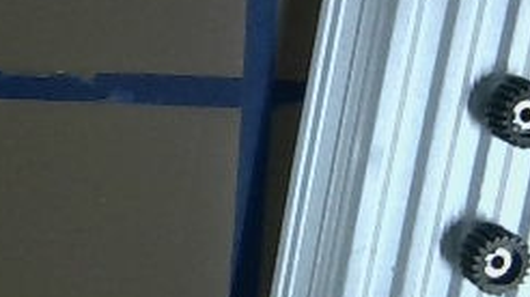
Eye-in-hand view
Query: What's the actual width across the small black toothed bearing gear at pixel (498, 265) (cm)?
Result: 2.3cm
